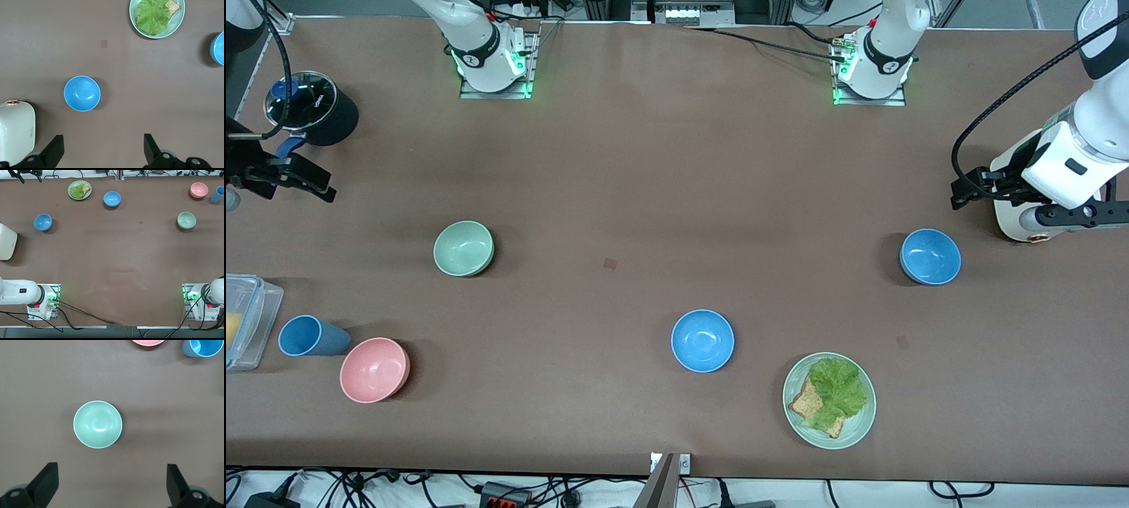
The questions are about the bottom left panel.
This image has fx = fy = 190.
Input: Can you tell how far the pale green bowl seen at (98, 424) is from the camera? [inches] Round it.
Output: 22 in.
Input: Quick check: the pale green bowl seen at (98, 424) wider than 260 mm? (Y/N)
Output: N.
